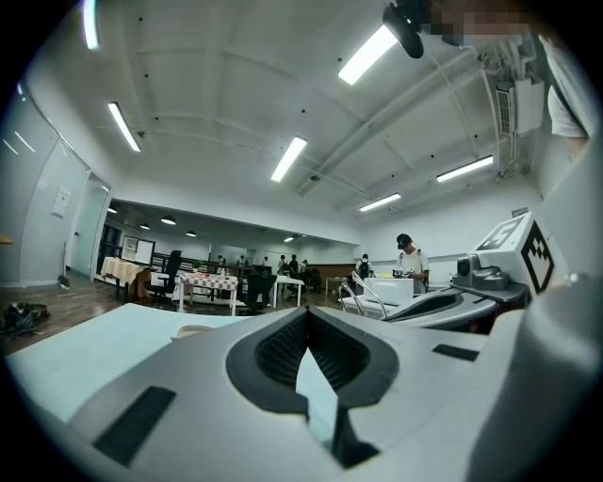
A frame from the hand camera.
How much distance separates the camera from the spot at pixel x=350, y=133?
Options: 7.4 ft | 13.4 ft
7.4 ft
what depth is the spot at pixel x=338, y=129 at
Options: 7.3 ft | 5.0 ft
7.3 ft
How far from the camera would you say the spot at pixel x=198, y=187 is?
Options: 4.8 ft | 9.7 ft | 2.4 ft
9.7 ft
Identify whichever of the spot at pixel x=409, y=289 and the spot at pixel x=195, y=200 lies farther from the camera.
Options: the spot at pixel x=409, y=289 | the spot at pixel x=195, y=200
the spot at pixel x=195, y=200
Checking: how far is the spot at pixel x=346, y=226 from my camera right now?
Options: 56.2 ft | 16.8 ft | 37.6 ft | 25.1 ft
16.8 ft
